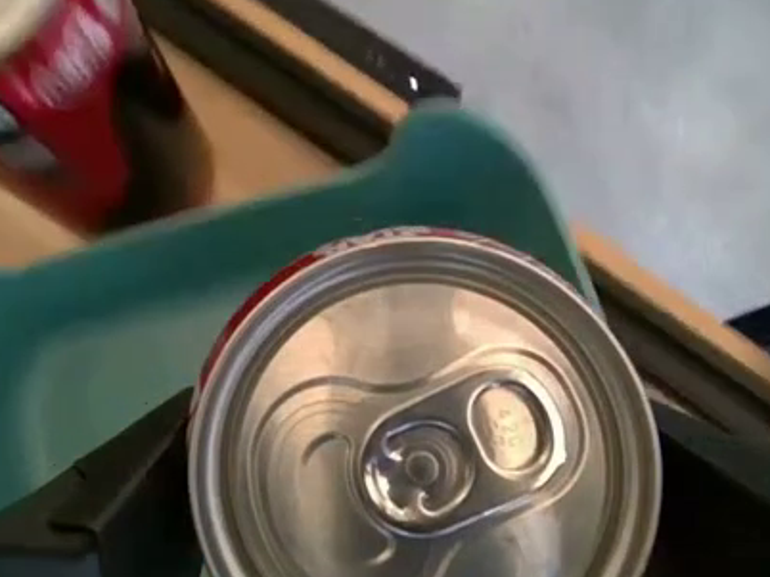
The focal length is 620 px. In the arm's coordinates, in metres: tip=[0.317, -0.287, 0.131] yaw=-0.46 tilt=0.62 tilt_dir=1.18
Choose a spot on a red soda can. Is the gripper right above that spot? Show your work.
Red soda can: at (418, 453)
Going straight down, the gripper lands at: (421, 427)
Error right in the image ≈ -0.002 m
Error up in the image ≈ -0.007 m
Image right, in the arm's axes = (cos(yaw), sin(yaw)) = (cos(-0.46), sin(-0.46)) = (0.896, -0.444)
Image up, in the arm's axes = (-sin(yaw), cos(yaw)) = (0.444, 0.896)
Move = error right × image right + error up × image up = -0.002 × (0.896, -0.444) + (-0.007) × (0.444, 0.896) = (-0.005, -0.005) m
Goal = tip + move = (0.317, -0.287) + (-0.005, -0.005) = (0.312, -0.292) m
Distance to move = √((-0.005)² + (-0.005)²) = 0.007 m
Lined up (within 0.02 m)? 0.007 < 0.02, so yes
